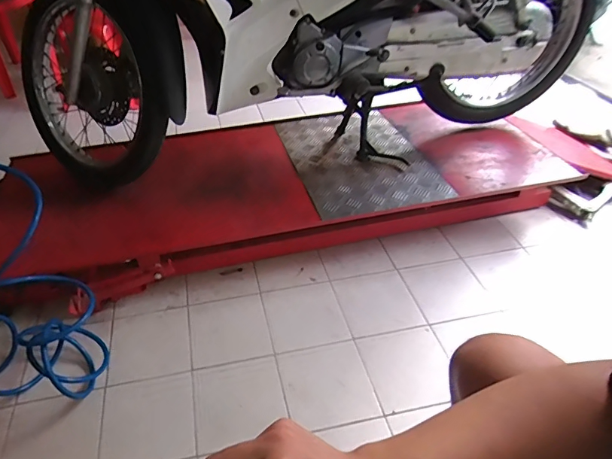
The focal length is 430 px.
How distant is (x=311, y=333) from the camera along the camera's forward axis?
1090mm

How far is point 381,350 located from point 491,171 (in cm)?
66.1

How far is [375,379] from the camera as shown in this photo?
1000 millimetres

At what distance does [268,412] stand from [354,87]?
2.600ft

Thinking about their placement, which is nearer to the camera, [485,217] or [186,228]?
[186,228]

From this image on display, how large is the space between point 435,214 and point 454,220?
0.087 m

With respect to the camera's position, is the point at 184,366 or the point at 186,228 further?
the point at 186,228

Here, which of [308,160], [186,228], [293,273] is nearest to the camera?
[186,228]

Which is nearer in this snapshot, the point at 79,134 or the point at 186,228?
the point at 186,228

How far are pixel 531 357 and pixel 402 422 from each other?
0.535 metres

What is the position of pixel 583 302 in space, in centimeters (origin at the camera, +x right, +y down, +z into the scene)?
(75.4, 19.9, 125.3)

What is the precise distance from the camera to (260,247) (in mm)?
1250

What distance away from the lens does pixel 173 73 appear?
1.014 metres

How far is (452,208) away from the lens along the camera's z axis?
4.279 ft

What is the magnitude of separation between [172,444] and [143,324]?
0.313 meters

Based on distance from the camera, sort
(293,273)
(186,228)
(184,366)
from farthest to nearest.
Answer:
(293,273) → (186,228) → (184,366)

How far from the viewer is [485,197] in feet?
4.272

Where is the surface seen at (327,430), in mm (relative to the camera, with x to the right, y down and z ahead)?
(42, 424, 917)

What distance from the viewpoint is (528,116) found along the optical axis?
2.074m

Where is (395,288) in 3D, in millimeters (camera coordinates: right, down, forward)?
(241, 161, 1204)

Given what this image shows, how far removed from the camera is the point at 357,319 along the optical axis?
1119 mm

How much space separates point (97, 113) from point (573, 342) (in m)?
1.425

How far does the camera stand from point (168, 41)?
976 mm
